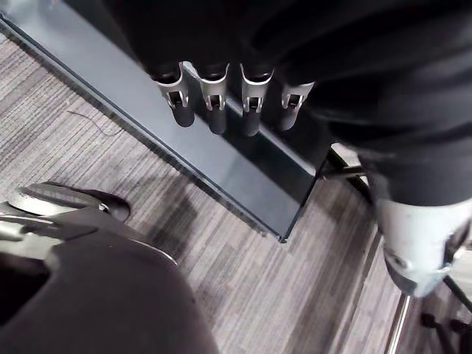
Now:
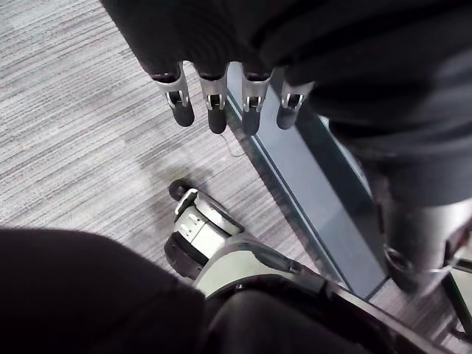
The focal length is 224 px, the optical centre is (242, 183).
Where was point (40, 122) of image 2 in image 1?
out of view
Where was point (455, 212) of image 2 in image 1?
on the gripper
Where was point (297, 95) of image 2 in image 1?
on the gripper
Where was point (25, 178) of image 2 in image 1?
out of view
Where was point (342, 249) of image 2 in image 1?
[250, 195]
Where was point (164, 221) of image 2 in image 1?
hidden
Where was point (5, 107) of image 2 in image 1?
out of view
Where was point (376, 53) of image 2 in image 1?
on the gripper
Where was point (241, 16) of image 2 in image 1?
on the gripper
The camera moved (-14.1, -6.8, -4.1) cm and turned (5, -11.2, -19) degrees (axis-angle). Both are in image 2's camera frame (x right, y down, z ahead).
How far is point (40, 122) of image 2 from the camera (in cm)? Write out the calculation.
In image 1: out of view, so can't triangulate
Depth ≈ 53.7 cm
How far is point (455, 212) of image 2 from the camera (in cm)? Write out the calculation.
In image 1: it moves with the camera, so can't triangulate
Depth ≈ 7.4 cm
